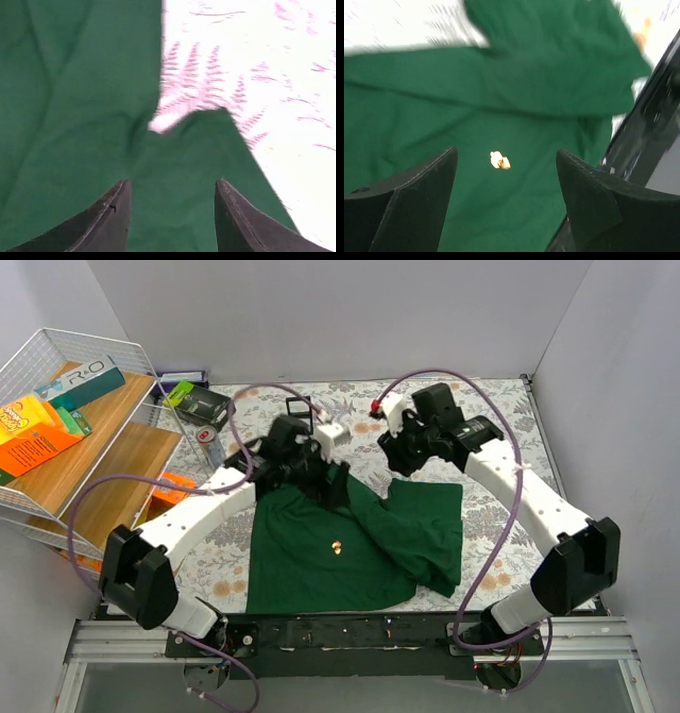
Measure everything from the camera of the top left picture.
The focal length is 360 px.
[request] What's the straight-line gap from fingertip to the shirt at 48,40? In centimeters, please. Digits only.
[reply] 21.8
